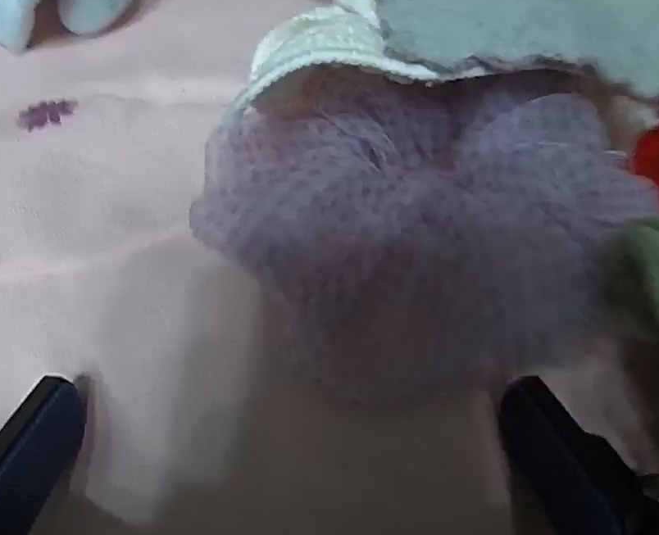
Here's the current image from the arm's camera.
Input: What's the depth of the spot at column 529, row 402 in this frame? No need to be exact.
Output: 4 in
Input: What's the depth of the spot at column 61, row 102 in this frame? No need to be exact.
Output: 6 in
Input: What's the depth of the spot at column 148, row 43 in this frame? No need to be exact.
Output: 7 in
Input: What's the depth of the spot at column 590, row 162 in this frame? No need to be exact.
Output: 4 in
Input: What's the depth of the spot at column 352, row 407 in this frame? No need to be exact.
Output: 5 in
Input: What's the depth of the spot at column 334, row 21 in this frame? No need to be exact.
Output: 5 in
Input: Find the distance between the spot at column 378, row 348 and the camera. No need to be exact.
Output: 4 in
Input: Give the 3D distance separating the spot at column 590, row 162 and the spot at column 61, row 102. No need to be exact.
Output: 7 in
